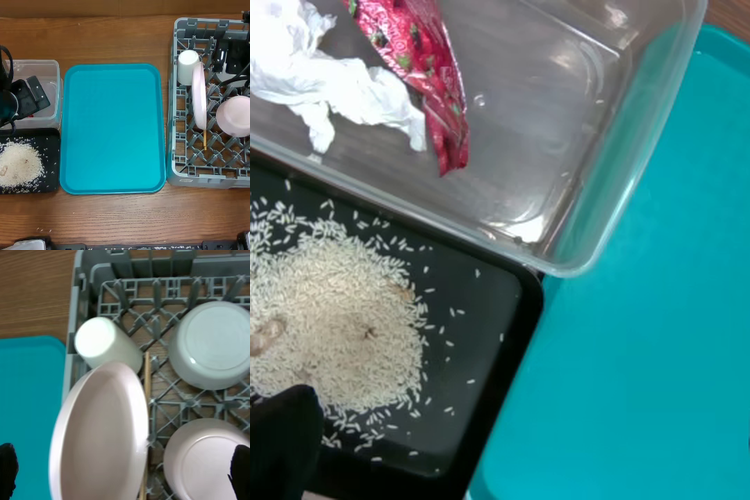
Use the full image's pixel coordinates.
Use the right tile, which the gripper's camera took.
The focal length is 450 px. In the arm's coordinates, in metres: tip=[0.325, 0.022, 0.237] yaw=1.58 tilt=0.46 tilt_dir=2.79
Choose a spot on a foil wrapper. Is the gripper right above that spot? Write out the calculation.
Foil wrapper: at (419, 70)
Where the gripper would land: (482, 286)
Gap right in the picture ≈ -0.042 m
Gap up in the picture ≈ 0.141 m
Picture right, in the arm's axes = (cos(yaw), sin(yaw)) = (cos(1.58), sin(1.58)) = (-0.009, 1.000)
Picture up, in the arm's axes = (-sin(yaw), cos(yaw)) = (-1.000, -0.009)
Move = gap right * picture right + gap up * picture up = -0.042 * (-0.009, 1.000) + 0.141 * (-1.000, -0.009) = (-0.141, -0.043) m
Target = tip + move = (0.325, 0.022) + (-0.141, -0.043) = (0.184, -0.021) m
Distance to move = sqrt((-0.141)^2 + (-0.043)^2) = 0.147 m
Lined up (within 0.02 m)? 0.147 >= 0.02, so no
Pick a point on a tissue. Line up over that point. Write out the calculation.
Tissue: at (317, 70)
Where the gripper would land: (482, 286)
Gap right in the picture ≈ -0.103 m
Gap up in the picture ≈ 0.136 m
Picture right, in the arm's axes = (cos(yaw), sin(yaw)) = (cos(1.58), sin(1.58)) = (-0.009, 1.000)
Picture up, in the arm's axes = (-sin(yaw), cos(yaw)) = (-1.000, -0.009)
Move = gap right * picture right + gap up * picture up = -0.103 * (-0.009, 1.000) + 0.136 * (-1.000, -0.009) = (-0.135, -0.104) m
Target = tip + move = (0.325, 0.022) + (-0.135, -0.104) = (0.190, -0.082) m
Distance to move = sqrt((-0.135)^2 + (-0.104)^2) = 0.170 m
Lined up before the move (within 0.02 m)? 0.170 >= 0.02, so no
